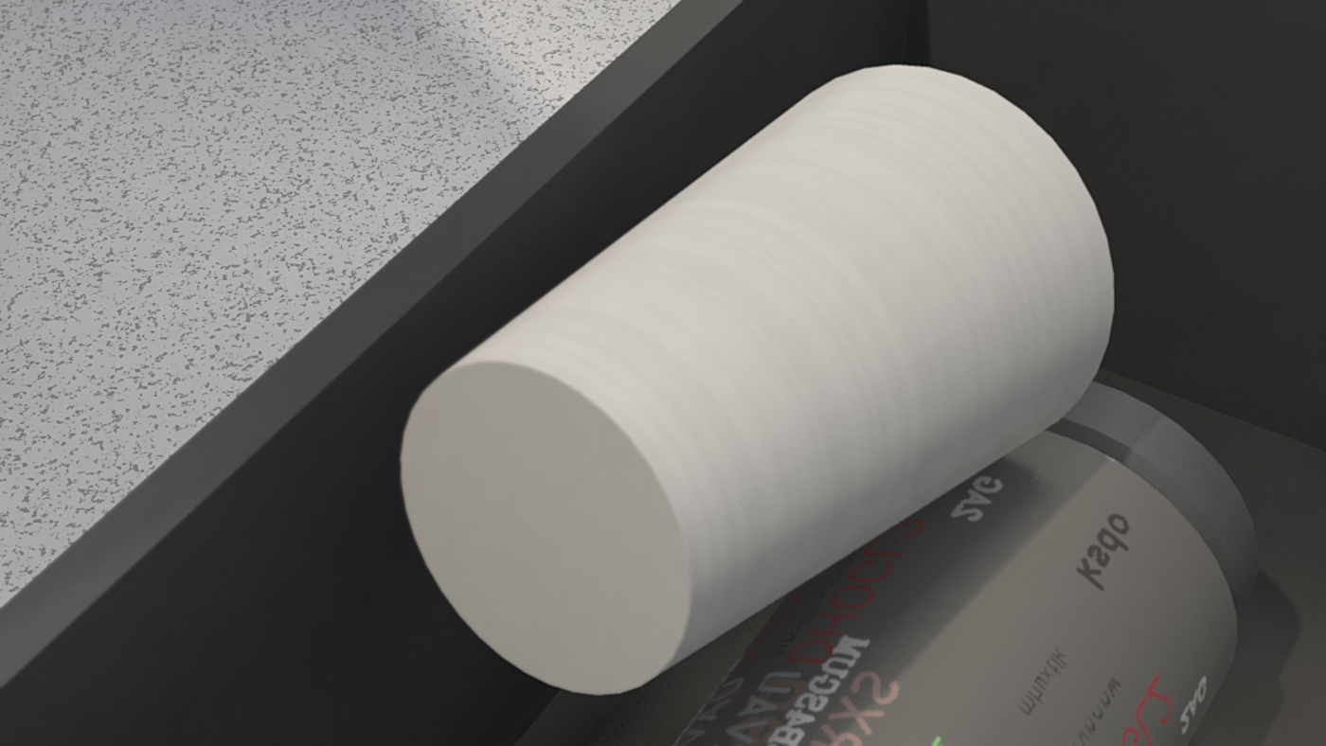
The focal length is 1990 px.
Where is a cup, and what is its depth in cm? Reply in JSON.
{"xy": [761, 378], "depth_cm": 25.3}
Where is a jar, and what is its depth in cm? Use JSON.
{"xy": [1016, 605], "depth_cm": 30.9}
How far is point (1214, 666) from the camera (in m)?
0.332
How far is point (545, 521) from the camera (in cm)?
25.3
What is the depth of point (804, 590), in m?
0.327
